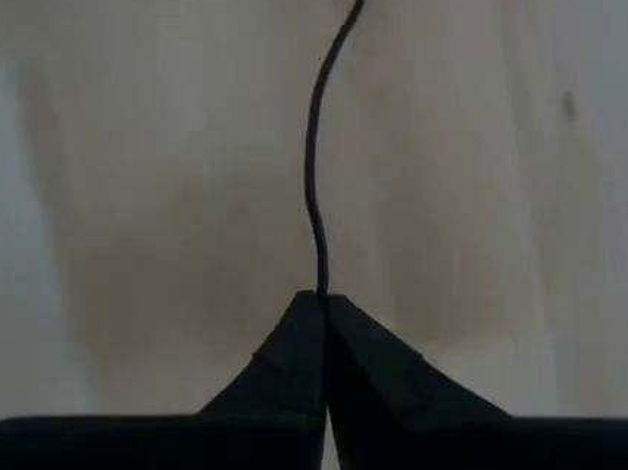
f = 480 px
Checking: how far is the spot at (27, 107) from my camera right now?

I'd say 11.2 cm.

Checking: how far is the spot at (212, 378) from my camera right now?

I'd say 12.2 cm.

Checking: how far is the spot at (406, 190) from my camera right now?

I'd say 12.6 cm.

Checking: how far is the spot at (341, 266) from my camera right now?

I'd say 12.5 cm.

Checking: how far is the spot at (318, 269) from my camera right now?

I'd say 12.5 cm.

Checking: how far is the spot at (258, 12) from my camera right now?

I'd say 11.7 cm.

